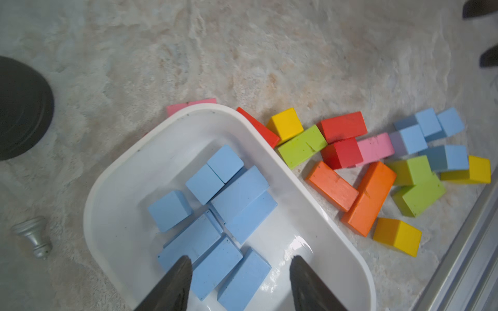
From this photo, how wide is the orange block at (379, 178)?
around 0.033 metres
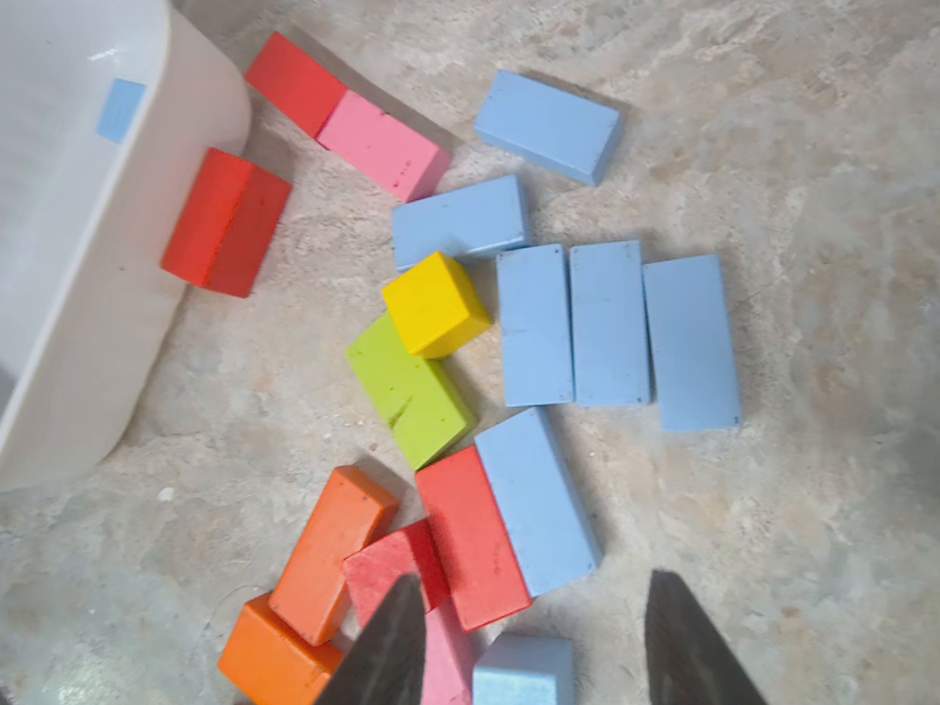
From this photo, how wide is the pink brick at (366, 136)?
around 0.028 metres
